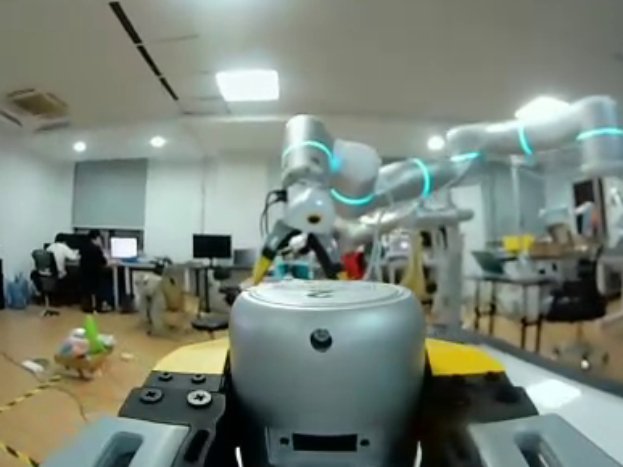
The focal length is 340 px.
Question: How much distance separates the camera from the surface at x=424, y=87 in m? No need to be exact. Answer in a sentence.
Answer: The surface at x=424, y=87 has a depth from the camera of 3.2 m.

Question: What is the direct line distance between the probe located at x=322, y=419 and the surface at x=424, y=87 in m? No need to be exact. Answer in a sentence.
Answer: Going straight from the probe located at x=322, y=419 to the surface at x=424, y=87 covers 3.7 m.

Question: Let me know the depth of the surface at x=367, y=60. Use m. No need to be exact. Answer in a sentence.
Answer: The estimated depth of the surface at x=367, y=60 from the camera is 2.8 m.

Question: Quick one: depth of the surface at x=396, y=21 in m? No need to be exact. Answer in a sentence.
Answer: From where the picture was taken, the surface at x=396, y=21 is about 2.2 m away.

Question: Quick one: depth of the surface at x=530, y=34 in m? No need to be exact. Answer in a sentence.
Answer: The camera is separated from the surface at x=530, y=34 by 2.1 m.

Question: I need to know which is nearer the camera, the surface at x=92, y=205 or the surface at x=342, y=396. Answer in a sentence.
Answer: Between the surface at x=92, y=205 and the surface at x=342, y=396, the one that comes first in depth is the surface at x=342, y=396.

